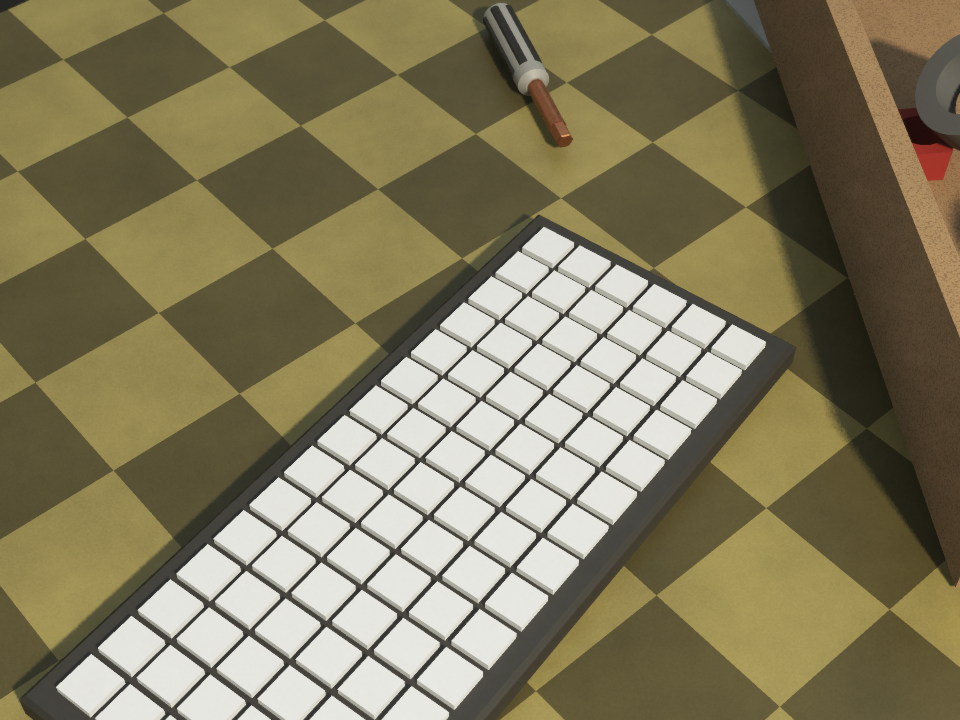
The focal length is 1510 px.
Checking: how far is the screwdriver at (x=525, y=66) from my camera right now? 0.73 m
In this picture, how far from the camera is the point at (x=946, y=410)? 0.55 m
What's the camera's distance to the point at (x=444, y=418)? 0.59 m
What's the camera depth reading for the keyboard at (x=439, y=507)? 0.56 m
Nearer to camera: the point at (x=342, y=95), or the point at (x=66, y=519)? The point at (x=66, y=519)
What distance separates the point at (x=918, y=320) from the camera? 0.58 m
